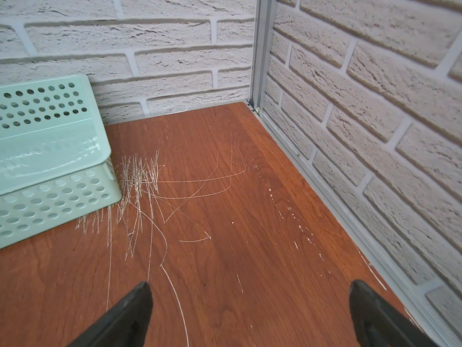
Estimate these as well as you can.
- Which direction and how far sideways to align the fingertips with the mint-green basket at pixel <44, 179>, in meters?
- left: 0.233 meters
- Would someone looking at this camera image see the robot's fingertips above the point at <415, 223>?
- no
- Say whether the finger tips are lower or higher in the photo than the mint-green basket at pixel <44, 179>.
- lower
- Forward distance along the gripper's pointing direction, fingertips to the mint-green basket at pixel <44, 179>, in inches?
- approximately 5.3 inches
